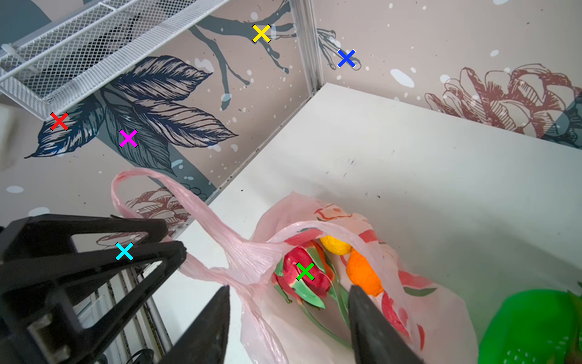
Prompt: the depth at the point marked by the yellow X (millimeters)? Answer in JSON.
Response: {"result_mm": 509}

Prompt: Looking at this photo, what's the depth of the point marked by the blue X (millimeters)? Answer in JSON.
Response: {"result_mm": 574}

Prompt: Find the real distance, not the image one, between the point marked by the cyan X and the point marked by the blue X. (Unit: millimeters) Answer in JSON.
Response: {"result_mm": 635}

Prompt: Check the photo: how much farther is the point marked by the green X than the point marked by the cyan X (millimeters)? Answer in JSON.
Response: {"result_mm": 181}

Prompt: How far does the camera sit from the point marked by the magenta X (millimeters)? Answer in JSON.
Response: {"result_mm": 407}

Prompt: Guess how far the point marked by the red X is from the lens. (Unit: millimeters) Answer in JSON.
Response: {"result_mm": 331}

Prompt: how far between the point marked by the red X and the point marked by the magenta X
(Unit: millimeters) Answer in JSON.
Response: {"result_mm": 93}

